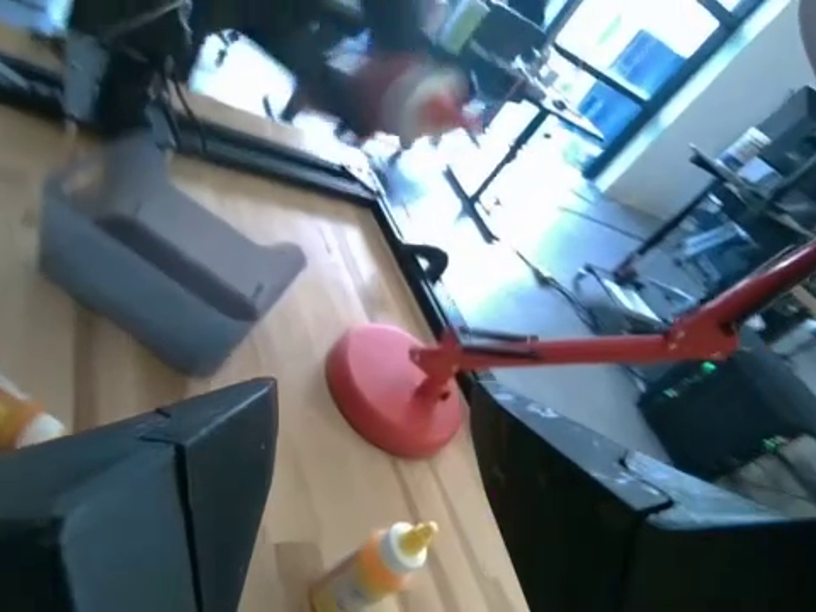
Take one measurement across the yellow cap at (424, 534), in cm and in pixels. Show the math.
Real size: about 2.5 cm
Opposite edges: (402, 550), (437, 525)
Size in pixels = sqrt((437 - 402)^2 + (550 - 525)^2) = 43 px
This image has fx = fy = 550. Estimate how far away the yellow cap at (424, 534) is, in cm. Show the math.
Distance = focal length * real size / size in pixels = 550 * 2.5 / 43 = 32.0 cm
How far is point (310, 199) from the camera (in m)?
0.754
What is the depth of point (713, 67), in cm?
416.6
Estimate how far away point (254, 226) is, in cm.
64.2
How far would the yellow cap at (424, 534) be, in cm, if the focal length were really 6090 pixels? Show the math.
Distance = focal length * real size / size in pixels = 6090 * 2.5 / 43 = 354.1 cm
